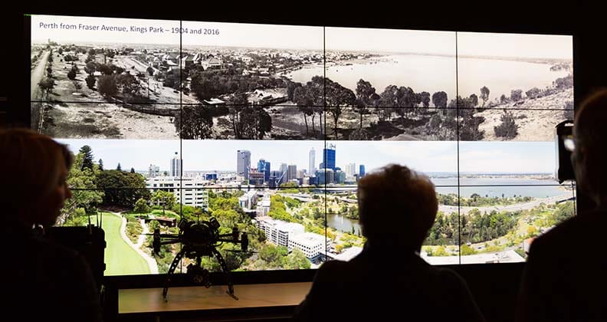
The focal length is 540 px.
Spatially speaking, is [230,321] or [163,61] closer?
[230,321]

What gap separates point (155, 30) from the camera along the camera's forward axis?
12.7ft

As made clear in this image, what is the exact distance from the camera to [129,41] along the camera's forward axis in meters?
3.84

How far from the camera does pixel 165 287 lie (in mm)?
3488

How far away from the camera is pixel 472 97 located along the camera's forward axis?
433 centimetres

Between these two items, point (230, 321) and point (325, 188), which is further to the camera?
point (325, 188)

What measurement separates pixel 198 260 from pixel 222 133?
97 cm

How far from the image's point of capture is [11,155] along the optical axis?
3.83 ft

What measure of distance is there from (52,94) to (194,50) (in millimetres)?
1026

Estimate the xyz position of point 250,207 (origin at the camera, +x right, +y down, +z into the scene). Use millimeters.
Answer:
(-400, 349, 4023)

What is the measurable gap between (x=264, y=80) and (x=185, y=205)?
3.63ft

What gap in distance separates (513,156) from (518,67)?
0.73 m

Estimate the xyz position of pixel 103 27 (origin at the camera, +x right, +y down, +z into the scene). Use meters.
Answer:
(-1.42, -0.94, 3.79)

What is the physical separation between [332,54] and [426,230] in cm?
292

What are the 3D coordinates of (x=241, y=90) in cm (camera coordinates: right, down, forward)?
(-46, -53, 403)

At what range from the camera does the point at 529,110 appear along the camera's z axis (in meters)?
4.43

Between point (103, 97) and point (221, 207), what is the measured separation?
45.1 inches

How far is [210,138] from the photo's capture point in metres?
3.95

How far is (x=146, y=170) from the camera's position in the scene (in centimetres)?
384

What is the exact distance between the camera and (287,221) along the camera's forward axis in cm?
407
